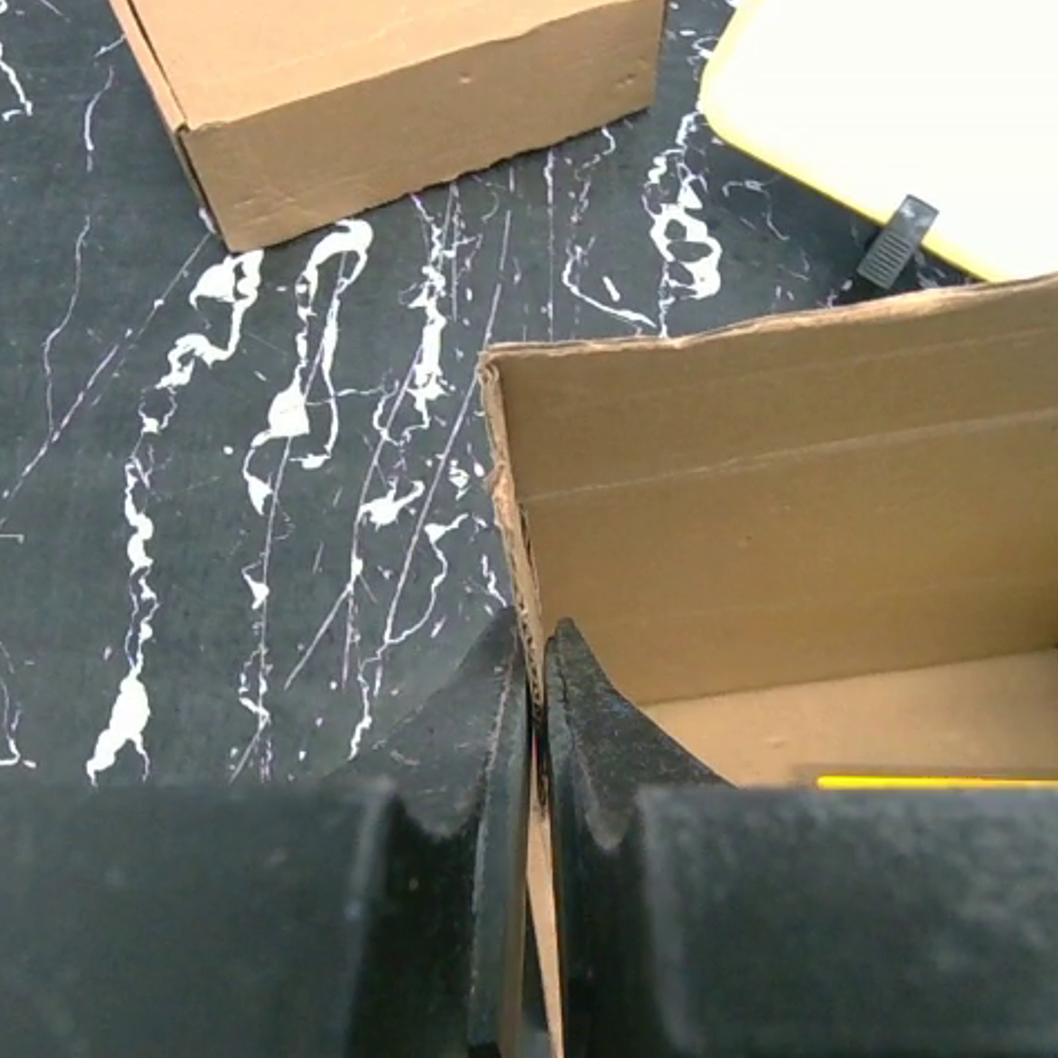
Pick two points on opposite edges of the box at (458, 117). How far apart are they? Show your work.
Physical size ≈ 16.9 cm
Opposite edges: (164, 117), (618, 117)
Size in pixels = 618 − 164 = 454 px
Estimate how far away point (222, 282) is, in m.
0.314
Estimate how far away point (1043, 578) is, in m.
0.225
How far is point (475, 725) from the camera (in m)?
0.095
